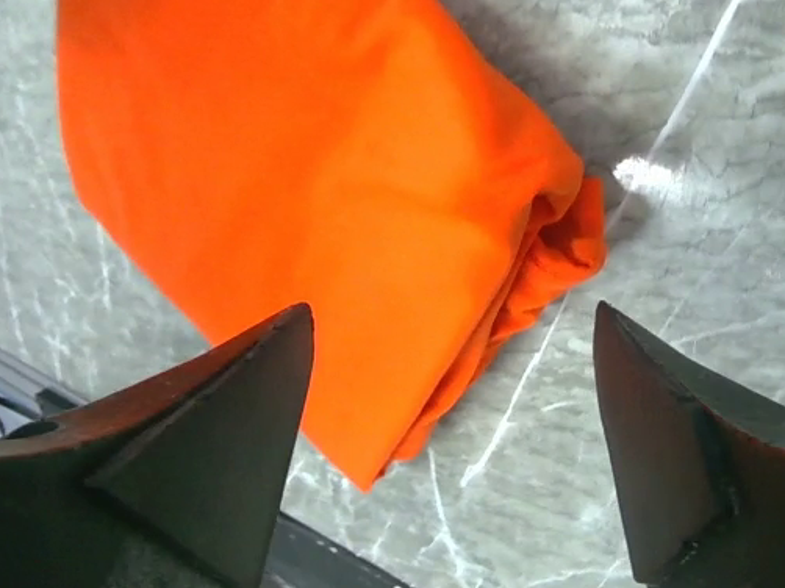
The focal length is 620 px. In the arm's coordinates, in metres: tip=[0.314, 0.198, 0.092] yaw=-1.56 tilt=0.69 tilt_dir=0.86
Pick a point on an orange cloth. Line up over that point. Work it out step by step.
Orange cloth: pixel (291, 133)
Going straight down, the gripper lands at: (539, 249)
Error right in the picture ≈ -0.101 m
Error up in the picture ≈ 0.022 m
Picture right, in the arm's axes = (cos(yaw), sin(yaw)) = (cos(-1.56), sin(-1.56)) = (0.011, -1.000)
Picture up, in the arm's axes = (-sin(yaw), cos(yaw)) = (1.000, 0.011)
Move = error right * picture right + error up * picture up = -0.101 * (0.011, -1.000) + 0.022 * (1.000, 0.011) = (0.021, 0.101) m
Goal = tip + move = (0.314, 0.198) + (0.021, 0.101) = (0.335, 0.299) m
Distance to move = sqrt(0.021^2 + 0.101^2) = 0.103 m
Lined up already (within 0.02 m)? 0.103 >= 0.02, so no
